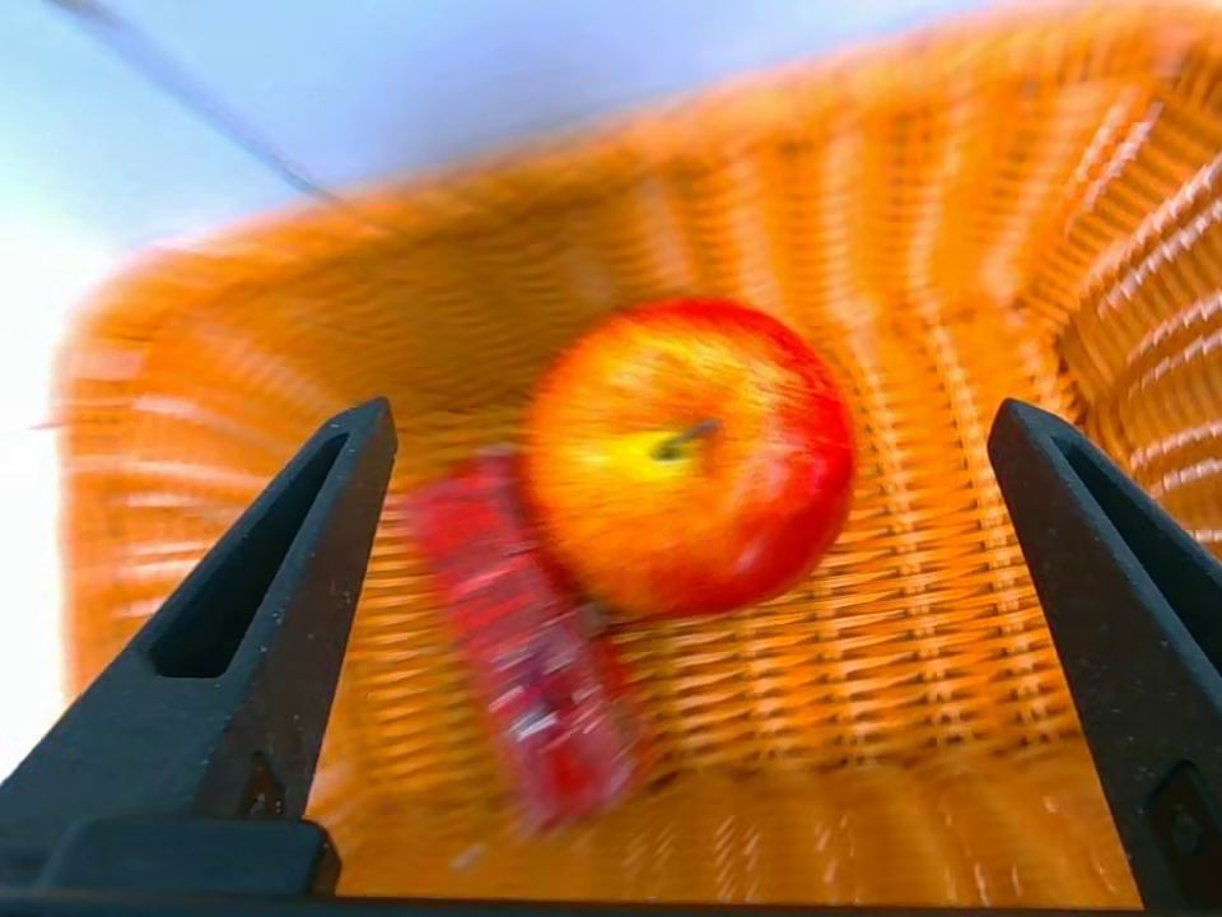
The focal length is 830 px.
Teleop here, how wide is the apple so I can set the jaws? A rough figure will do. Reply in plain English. That'd be about 0.08 meters.
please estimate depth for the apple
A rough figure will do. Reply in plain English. Roughly 0.18 meters from the viewpoint.
